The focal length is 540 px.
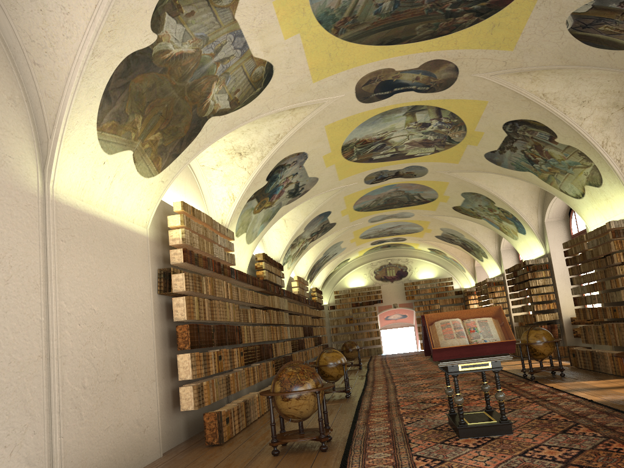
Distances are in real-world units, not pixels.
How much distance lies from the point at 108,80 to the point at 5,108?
1.42m

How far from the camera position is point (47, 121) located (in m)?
7.24

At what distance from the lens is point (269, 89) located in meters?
11.0

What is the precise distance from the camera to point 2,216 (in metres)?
6.38

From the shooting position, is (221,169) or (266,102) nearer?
(266,102)

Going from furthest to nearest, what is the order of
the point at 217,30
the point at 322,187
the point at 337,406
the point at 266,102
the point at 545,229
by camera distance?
the point at 545,229 → the point at 322,187 → the point at 337,406 → the point at 266,102 → the point at 217,30

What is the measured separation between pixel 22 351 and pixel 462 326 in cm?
622

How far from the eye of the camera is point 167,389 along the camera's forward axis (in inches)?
416

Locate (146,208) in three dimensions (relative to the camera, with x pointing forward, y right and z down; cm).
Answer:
(1015, -311, -68)

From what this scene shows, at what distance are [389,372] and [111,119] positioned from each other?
16.7 m

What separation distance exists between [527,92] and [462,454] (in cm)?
908

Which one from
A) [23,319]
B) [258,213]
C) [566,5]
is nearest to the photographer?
[23,319]

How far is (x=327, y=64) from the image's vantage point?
11162 millimetres

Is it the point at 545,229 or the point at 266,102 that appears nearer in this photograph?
the point at 266,102

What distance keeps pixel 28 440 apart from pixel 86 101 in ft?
14.5

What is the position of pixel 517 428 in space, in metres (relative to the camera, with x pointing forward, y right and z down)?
(8.54, 3.25, 2.91)

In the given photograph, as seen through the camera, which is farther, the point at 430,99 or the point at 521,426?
the point at 430,99

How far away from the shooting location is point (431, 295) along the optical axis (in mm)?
38098

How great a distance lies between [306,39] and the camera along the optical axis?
32.9ft

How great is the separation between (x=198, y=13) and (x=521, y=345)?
1217cm

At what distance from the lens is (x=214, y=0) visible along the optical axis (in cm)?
789

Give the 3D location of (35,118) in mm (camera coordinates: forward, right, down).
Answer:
(7277, -3730, -1701)

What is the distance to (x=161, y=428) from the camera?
10049 mm
